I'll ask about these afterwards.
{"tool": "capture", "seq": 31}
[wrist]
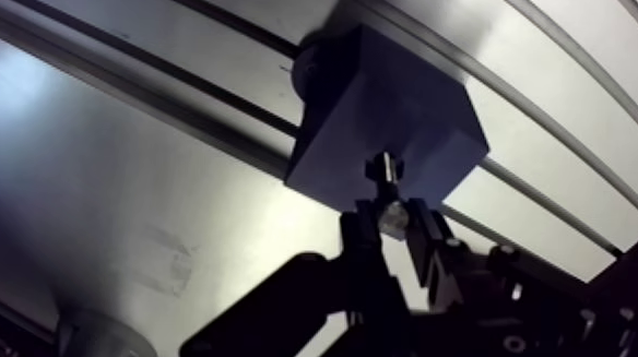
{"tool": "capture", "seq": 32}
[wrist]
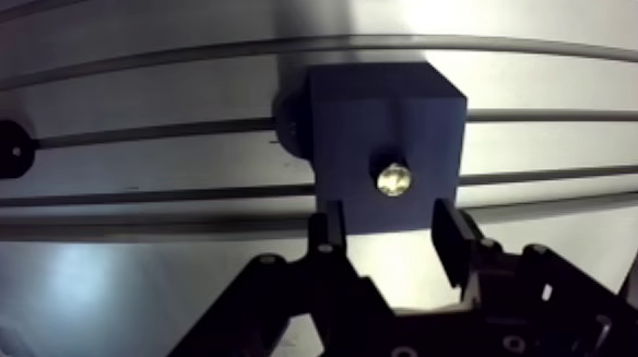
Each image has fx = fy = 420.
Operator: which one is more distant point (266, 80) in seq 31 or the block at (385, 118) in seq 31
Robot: Point (266, 80) in seq 31, I'd say.
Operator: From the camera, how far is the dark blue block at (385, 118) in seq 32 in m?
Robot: It's about 0.191 metres away.
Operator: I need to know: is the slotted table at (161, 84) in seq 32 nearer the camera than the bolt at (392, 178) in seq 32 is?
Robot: No.
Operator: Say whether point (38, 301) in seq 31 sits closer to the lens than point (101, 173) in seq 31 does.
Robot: No.
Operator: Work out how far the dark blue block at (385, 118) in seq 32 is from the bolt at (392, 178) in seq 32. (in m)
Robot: Looks like 0.029 metres.
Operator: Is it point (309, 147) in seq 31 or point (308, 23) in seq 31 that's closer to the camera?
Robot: Should be point (309, 147) in seq 31.
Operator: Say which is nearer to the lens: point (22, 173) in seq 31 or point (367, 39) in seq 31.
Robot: That would be point (367, 39) in seq 31.
